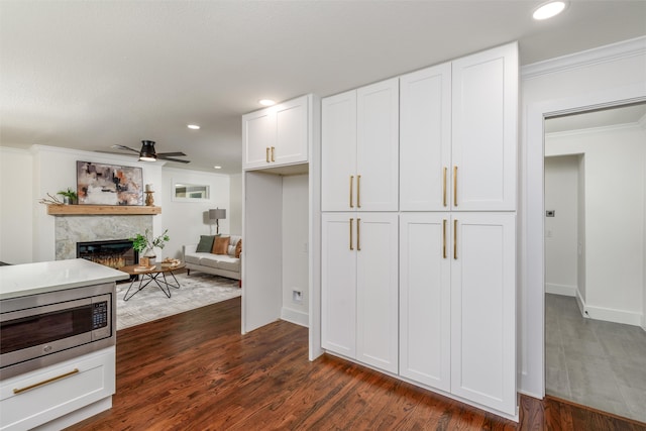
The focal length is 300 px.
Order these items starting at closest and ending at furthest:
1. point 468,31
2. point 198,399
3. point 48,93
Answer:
point 468,31
point 198,399
point 48,93

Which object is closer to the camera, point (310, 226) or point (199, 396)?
point (199, 396)

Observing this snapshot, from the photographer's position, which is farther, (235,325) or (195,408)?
(235,325)

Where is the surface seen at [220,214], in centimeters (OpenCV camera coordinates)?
(-271, -3, 792)

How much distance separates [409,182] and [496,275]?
0.89m

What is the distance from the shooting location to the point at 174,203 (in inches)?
294

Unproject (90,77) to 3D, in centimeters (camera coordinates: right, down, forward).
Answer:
(-191, -114, 246)

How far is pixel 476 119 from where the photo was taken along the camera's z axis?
2078 mm

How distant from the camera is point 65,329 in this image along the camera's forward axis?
187cm

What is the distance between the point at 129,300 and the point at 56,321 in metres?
3.22

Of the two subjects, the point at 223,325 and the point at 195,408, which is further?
the point at 223,325

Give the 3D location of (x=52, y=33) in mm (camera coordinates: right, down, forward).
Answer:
(-1664, -1119, 1846)

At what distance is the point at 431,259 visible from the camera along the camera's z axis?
227cm

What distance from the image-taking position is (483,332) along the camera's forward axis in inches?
80.9

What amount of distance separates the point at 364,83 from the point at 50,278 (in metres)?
2.71

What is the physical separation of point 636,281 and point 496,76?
11.7 ft

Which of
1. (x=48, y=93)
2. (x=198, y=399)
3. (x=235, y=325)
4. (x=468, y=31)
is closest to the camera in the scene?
(x=468, y=31)

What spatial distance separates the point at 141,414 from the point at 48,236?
189 inches

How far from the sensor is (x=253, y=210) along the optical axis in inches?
138

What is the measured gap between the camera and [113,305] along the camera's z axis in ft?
6.76

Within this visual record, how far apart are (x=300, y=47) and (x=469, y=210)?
162 cm

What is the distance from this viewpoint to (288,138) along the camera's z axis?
298 centimetres

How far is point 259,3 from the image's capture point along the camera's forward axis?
1576 millimetres
